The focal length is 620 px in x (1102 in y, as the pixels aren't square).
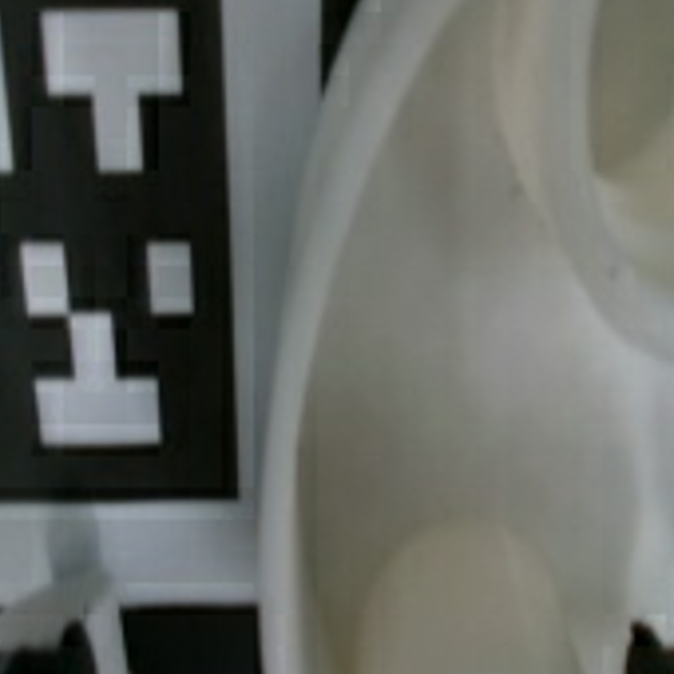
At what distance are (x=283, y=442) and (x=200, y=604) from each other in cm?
4.3

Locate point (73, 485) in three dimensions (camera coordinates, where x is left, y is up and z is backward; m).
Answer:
(0.042, -0.013, -0.099)

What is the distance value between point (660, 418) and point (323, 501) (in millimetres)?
49

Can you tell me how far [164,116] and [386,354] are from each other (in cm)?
3.6

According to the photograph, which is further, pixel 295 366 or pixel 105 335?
pixel 105 335

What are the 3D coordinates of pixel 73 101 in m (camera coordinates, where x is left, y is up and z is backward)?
(0.037, 0.018, -0.087)

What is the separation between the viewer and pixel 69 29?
85mm

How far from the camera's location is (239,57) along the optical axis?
3.40 inches

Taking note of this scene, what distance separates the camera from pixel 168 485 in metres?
0.099

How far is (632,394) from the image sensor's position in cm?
9.1

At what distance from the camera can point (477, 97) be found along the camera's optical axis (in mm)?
82

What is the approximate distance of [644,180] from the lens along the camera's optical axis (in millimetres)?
83

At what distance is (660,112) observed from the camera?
0.279 ft

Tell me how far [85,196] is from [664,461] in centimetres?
8.7

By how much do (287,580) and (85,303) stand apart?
0.043 metres

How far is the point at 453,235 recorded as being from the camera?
8.5 cm

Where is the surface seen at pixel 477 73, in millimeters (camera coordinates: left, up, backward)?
(-18, 19, -82)

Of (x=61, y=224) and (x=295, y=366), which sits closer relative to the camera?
(x=295, y=366)

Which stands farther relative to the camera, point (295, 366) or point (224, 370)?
point (224, 370)

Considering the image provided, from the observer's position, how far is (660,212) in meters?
0.074
